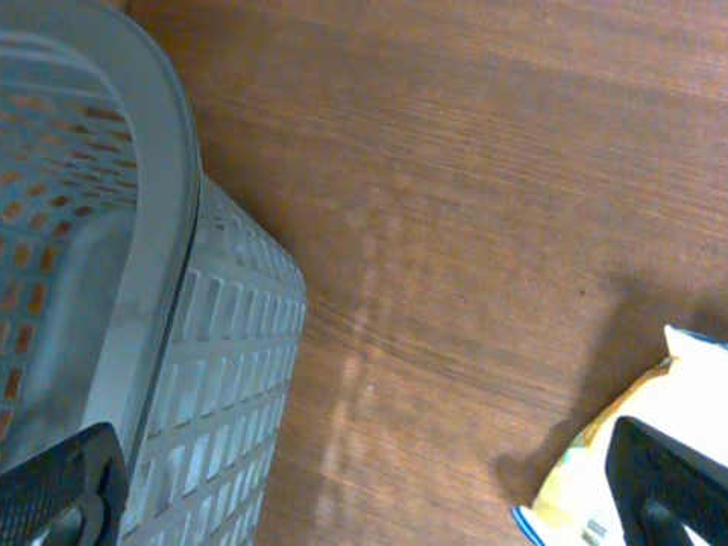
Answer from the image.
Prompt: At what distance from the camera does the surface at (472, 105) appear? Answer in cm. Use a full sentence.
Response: Relative to the camera, the surface at (472, 105) sits at a depth of 41.6 centimetres.

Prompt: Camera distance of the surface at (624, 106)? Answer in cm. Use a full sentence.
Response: The estimated depth of the surface at (624, 106) from the camera is 39.0 centimetres.

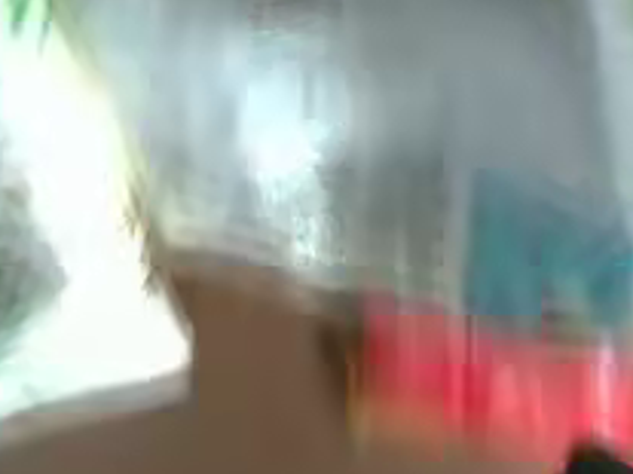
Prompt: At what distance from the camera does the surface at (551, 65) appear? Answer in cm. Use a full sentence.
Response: Relative to the camera, the surface at (551, 65) sits at a depth of 15.3 centimetres.

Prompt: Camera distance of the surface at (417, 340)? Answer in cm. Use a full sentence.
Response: The estimated depth of the surface at (417, 340) from the camera is 32.4 centimetres.

